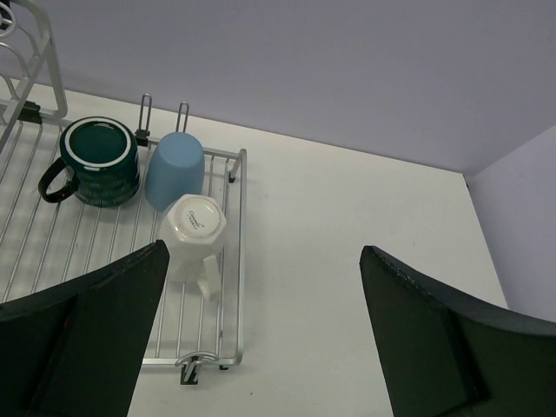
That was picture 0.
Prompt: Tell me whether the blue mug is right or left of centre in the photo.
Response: left

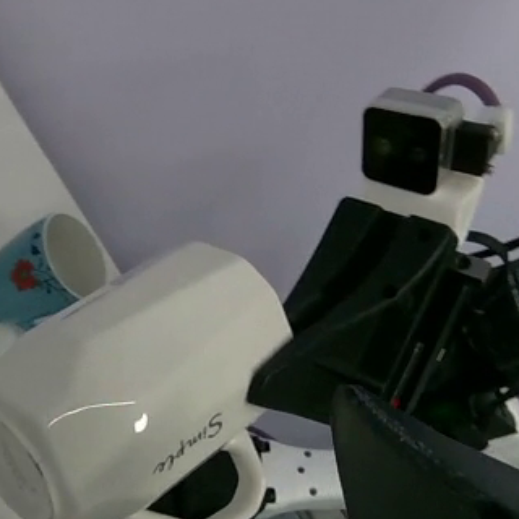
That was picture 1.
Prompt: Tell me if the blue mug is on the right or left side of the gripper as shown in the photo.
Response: left

